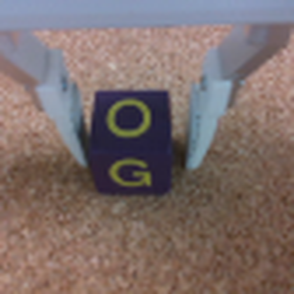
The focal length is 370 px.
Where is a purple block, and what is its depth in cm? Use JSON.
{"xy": [131, 152], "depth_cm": 16.0}
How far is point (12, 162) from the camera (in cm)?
19.0
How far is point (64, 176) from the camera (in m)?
0.184
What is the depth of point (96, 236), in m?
0.164
